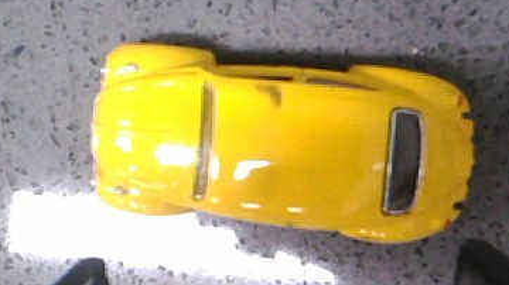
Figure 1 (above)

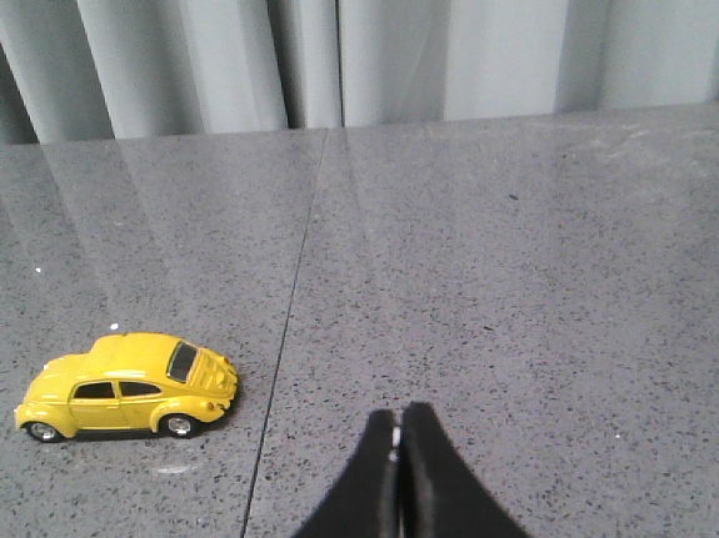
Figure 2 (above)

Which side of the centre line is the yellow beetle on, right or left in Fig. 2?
left
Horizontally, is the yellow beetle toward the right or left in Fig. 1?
right
